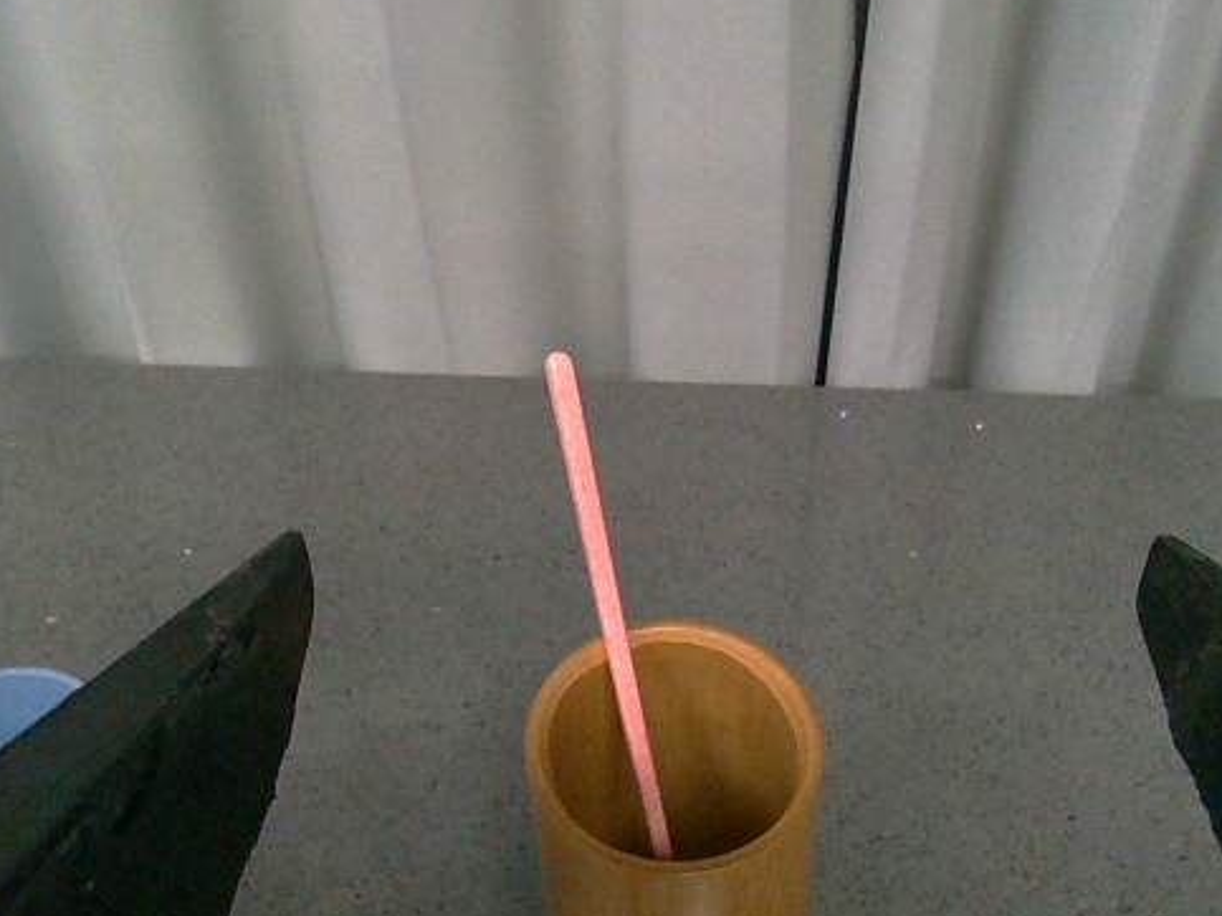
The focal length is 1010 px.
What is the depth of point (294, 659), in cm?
9.5
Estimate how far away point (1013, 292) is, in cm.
64.1
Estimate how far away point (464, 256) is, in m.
0.625
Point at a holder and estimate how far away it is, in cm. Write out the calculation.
Location: (565, 851)
Edge pixels: (530, 776), (820, 776)
Apparent size = 820 − 530 = 290 px
Real size ≈ 7.6 cm
Depth = focal length × real size / apparent size = 1010 × 7.6 / 290 = 26.5 cm
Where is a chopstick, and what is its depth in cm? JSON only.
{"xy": [603, 603], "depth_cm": 29.4}
